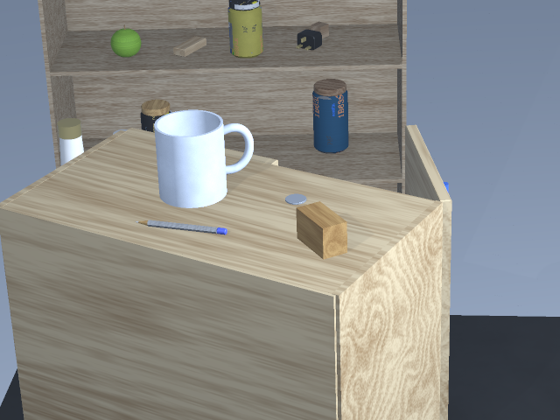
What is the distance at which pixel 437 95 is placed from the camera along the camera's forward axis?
511.8 cm

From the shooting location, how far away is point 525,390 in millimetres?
1906

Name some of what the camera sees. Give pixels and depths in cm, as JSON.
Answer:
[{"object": "coin", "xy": [296, 199], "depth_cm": 171.4}, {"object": "pencil", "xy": [184, 227], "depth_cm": 165.5}]

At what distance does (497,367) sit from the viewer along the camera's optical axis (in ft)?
6.421

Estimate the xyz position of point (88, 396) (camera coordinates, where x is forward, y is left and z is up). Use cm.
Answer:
(177.4, 22.1, -21.6)

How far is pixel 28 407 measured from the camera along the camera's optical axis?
1.839m

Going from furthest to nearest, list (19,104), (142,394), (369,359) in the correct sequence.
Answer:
1. (19,104)
2. (142,394)
3. (369,359)

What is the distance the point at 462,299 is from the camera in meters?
3.899

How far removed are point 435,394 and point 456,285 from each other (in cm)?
218.4

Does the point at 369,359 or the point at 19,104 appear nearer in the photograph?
the point at 369,359

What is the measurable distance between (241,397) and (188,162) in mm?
263

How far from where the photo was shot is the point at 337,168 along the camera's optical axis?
3.363m

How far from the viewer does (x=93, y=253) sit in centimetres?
167.4

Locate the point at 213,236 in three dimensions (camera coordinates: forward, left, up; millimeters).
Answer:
(1643, 72, -29)

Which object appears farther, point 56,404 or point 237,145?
point 237,145

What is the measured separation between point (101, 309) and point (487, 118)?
336.8 cm

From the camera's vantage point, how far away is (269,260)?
159.1cm

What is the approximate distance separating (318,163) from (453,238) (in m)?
0.916
